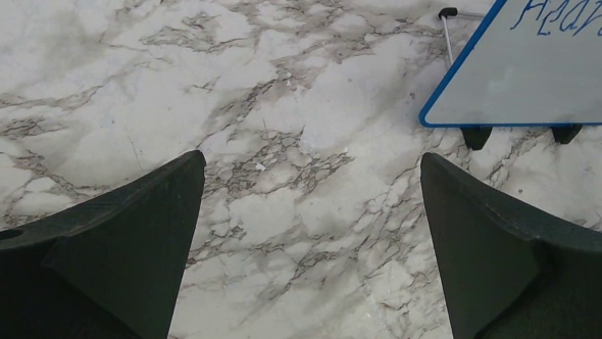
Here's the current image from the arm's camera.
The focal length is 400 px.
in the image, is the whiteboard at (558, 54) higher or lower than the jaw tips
higher

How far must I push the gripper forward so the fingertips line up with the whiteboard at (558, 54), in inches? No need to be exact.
about 8 in

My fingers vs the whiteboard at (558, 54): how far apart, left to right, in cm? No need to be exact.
22 cm to the right

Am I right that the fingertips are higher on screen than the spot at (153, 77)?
no

